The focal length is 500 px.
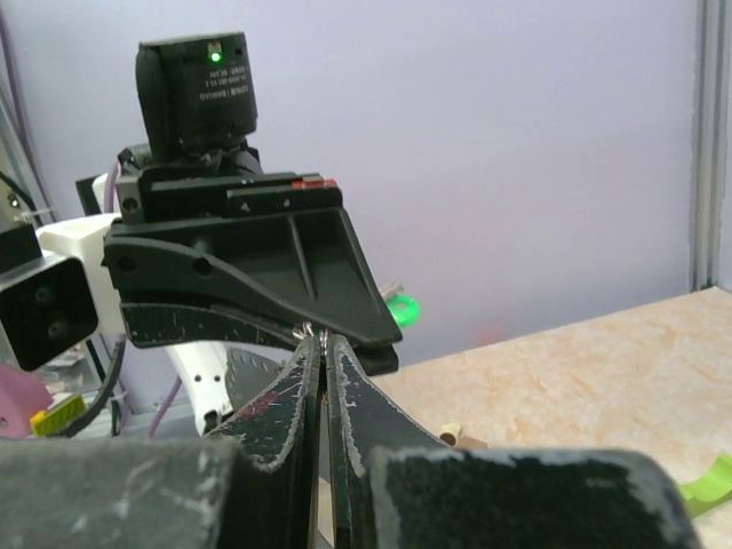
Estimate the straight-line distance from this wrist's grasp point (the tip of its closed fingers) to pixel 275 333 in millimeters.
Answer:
41

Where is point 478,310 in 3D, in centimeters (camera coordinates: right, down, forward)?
(19.0, 6.1, 85.3)

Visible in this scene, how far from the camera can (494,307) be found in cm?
85.6

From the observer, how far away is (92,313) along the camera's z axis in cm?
21.5

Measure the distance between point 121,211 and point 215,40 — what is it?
4.00 inches

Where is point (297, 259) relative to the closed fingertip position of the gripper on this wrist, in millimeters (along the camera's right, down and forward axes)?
(-16, -28, 51)

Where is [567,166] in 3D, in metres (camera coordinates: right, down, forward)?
(0.318, -0.171, 0.799)

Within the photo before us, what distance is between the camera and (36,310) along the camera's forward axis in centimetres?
19.6

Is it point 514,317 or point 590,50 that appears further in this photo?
point 514,317

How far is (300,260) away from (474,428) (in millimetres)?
503

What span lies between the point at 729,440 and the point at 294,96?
2.186ft

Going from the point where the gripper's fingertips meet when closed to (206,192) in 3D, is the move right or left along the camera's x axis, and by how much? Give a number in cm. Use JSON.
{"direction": "left", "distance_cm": 5.7}

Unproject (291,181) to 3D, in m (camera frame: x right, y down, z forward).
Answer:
(-0.033, -0.041, 0.218)

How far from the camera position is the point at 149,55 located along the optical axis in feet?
0.77

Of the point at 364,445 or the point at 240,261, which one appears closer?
the point at 364,445

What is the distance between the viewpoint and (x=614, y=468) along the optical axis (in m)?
0.03

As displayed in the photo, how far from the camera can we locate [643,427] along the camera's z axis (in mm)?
580

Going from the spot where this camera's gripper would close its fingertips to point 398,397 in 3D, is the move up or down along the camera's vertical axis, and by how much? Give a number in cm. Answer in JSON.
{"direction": "down", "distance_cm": 15.7}

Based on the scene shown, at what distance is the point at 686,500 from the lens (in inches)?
18.04

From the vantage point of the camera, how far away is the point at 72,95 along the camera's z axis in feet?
2.11

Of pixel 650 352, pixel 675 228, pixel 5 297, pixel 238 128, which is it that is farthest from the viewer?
pixel 675 228

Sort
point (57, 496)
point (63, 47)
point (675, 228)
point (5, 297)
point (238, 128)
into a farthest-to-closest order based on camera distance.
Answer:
1. point (675, 228)
2. point (63, 47)
3. point (238, 128)
4. point (5, 297)
5. point (57, 496)

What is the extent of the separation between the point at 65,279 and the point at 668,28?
34.64 inches

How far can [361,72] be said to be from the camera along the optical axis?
0.70 metres

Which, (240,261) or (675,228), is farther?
(675,228)

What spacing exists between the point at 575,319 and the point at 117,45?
2.747 feet
